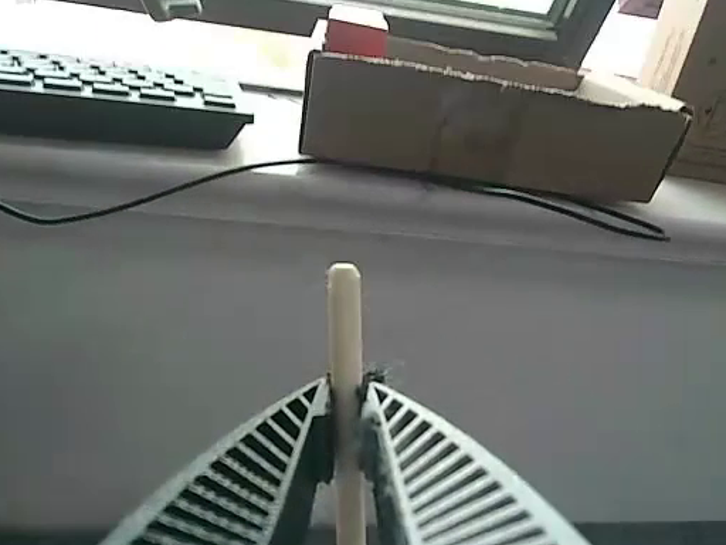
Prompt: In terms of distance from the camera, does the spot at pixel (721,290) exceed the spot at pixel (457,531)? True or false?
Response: True.

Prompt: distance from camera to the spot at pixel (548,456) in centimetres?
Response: 44.1

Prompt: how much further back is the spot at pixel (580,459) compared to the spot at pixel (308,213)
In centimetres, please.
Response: 13.1

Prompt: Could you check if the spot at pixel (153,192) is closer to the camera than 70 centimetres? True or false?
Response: True.

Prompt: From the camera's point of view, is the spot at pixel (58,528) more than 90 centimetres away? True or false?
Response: False.

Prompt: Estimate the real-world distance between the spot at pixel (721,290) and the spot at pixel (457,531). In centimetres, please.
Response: 36.0

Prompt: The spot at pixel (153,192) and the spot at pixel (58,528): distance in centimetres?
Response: 26.2

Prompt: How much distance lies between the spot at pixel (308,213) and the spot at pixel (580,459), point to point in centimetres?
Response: 27.4

